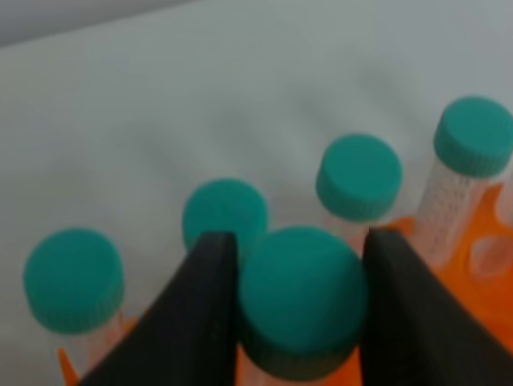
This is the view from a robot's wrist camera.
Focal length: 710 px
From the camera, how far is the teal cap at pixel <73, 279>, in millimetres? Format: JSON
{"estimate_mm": 157}
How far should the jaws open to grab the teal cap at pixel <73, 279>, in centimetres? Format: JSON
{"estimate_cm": 2.1}
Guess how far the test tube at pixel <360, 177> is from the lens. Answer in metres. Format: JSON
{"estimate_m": 0.179}
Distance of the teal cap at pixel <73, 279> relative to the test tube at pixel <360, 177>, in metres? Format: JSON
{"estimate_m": 0.072}
